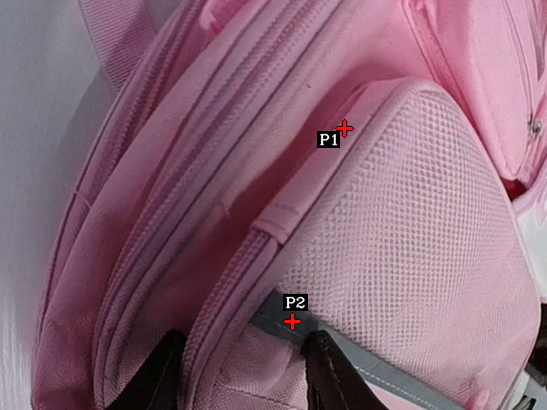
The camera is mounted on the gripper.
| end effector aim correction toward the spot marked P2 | Right: 1.0 cm / up: 1.4 cm |
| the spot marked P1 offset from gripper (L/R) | Right: 2.3 cm |
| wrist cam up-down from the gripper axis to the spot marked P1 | Up: 5.8 cm |
